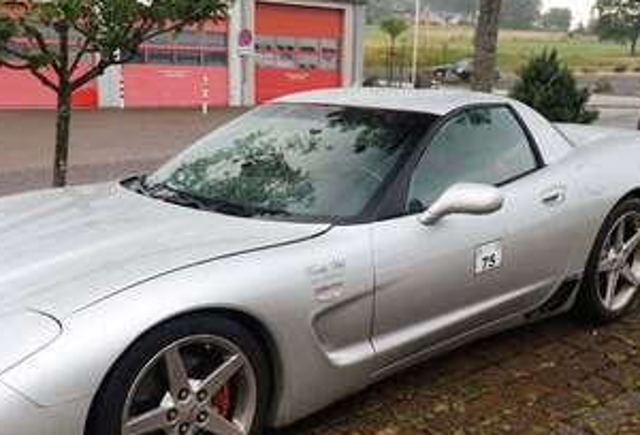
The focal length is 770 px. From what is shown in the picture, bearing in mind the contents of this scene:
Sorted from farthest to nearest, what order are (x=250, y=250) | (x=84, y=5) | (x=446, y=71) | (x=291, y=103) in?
(x=446, y=71) → (x=84, y=5) → (x=291, y=103) → (x=250, y=250)

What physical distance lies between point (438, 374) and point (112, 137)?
12680 mm

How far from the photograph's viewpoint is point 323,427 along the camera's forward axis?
306 centimetres

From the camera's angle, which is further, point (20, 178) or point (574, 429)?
point (20, 178)

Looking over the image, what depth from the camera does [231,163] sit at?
3514 millimetres

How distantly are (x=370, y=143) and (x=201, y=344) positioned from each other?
1305 mm

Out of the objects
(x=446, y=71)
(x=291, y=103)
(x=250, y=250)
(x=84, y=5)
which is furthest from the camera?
(x=446, y=71)

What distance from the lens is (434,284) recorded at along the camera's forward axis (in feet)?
10.3

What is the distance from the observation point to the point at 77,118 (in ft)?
65.2

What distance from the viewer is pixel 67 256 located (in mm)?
2566

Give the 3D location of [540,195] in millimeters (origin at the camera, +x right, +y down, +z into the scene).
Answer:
(1007, -90, 3744)

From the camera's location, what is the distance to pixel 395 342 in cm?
303

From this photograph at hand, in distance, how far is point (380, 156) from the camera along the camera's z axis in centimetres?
327

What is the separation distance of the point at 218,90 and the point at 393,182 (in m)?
25.0

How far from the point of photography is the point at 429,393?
3424 mm

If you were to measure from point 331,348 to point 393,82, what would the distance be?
33.5 metres

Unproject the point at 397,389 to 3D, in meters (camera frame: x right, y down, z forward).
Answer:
(0.35, 0.78, 3.46)

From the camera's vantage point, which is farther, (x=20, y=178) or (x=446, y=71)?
(x=446, y=71)

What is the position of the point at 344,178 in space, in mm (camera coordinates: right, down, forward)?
(90, -153, 3183)

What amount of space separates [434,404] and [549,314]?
0.98 m

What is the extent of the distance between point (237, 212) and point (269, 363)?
0.67 metres

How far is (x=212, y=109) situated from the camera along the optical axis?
25.3m

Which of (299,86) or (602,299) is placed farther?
(299,86)
